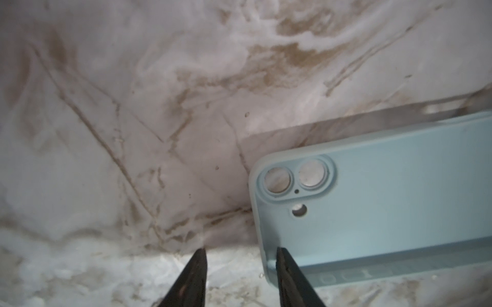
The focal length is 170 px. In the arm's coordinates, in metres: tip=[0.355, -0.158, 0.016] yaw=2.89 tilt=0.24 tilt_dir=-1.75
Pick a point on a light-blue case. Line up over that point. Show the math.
Light-blue case: at (395, 212)
Spot straight below the gripper: (241, 251)
Error right in the image: about 0.084 m
Error up in the image: about 0.025 m
Image right, in the arm's axes = (cos(yaw), sin(yaw)) = (cos(2.89), sin(2.89)) = (-0.969, 0.249)
Image up, in the arm's axes = (-sin(yaw), cos(yaw)) = (-0.249, -0.969)
Move = error right * image right + error up * image up = 0.084 * (-0.969, 0.249) + 0.025 * (-0.249, -0.969) = (-0.088, -0.003) m
Target = tip + move = (0.355, -0.158) + (-0.088, -0.003) = (0.267, -0.161) m
Distance to move = sqrt((-0.088)^2 + (-0.003)^2) = 0.088 m
Lined up to begin with (within 0.02 m)? 0.088 >= 0.02, so no
